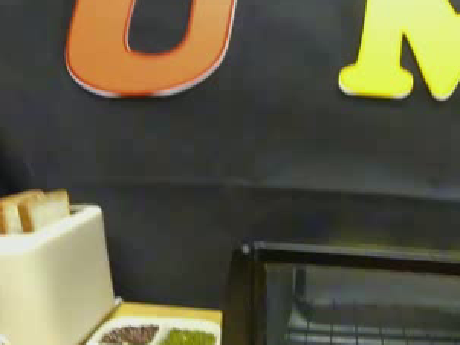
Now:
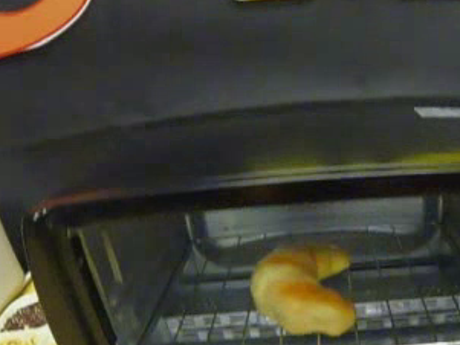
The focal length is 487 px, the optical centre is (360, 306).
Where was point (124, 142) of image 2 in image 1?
[226, 200]
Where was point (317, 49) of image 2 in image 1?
[402, 147]
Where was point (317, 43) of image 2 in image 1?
[403, 142]
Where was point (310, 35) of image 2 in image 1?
[399, 134]
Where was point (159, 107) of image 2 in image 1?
[263, 175]
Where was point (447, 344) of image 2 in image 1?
out of view
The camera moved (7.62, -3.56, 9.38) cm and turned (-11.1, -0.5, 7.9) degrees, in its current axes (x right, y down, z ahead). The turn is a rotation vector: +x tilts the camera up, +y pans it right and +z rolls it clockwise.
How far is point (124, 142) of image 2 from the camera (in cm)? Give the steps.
Match in image 1: (226, 200)
Lens distortion: too large to triangulate
Depth ≈ 51.9 cm
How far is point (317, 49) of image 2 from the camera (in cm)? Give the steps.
Match in image 1: (402, 147)
Lens distortion: too large to triangulate
Depth ≈ 50.5 cm
